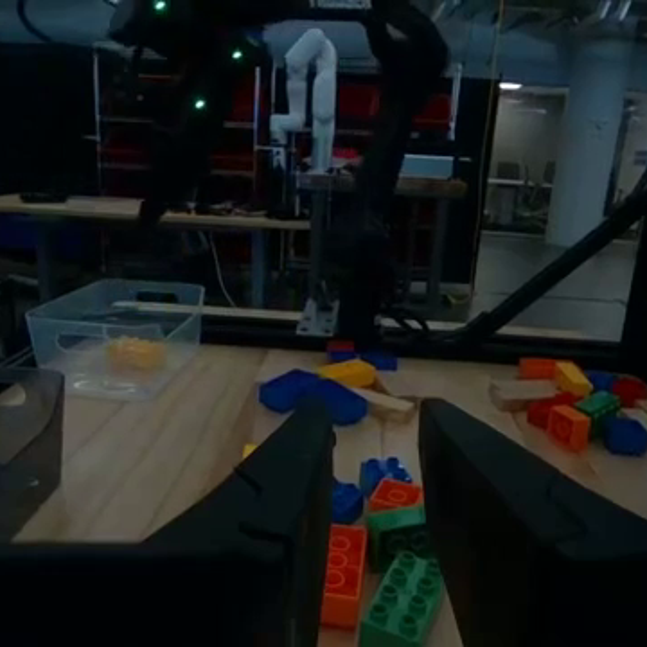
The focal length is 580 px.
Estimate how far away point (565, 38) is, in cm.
388.7
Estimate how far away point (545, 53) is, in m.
3.906
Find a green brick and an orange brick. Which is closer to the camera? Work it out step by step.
Green brick: at (407, 601), depth ~ 31.8 cm
Orange brick: at (570, 423), depth ~ 54.9 cm
Compare the depths: 31.8 < 54.9
Closer: green brick
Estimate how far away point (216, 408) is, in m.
0.591
